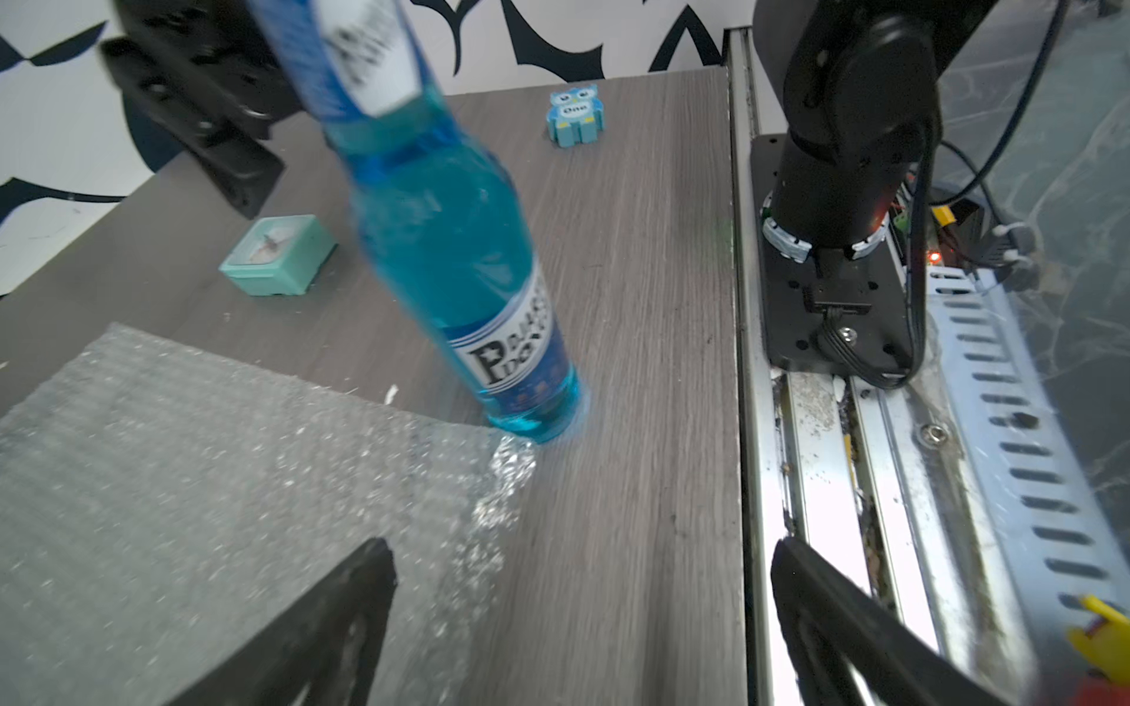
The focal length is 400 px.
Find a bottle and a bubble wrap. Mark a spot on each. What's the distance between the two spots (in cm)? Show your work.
Bottle: at (441, 224), depth ~ 11.7 cm
Bubble wrap: at (198, 479), depth ~ 24.0 cm
Difference across the image ~ 21.9 cm
Depth difference = 24.0 - 11.7 = 12.3 cm
Straight-line distance = sqrt(difference across the image**2 + depth difference**2) = sqrt(21.9**2 + 12.3**2) = 25.1 cm
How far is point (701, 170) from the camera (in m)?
0.337
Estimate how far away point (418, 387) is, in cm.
25.6
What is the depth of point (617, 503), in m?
0.197
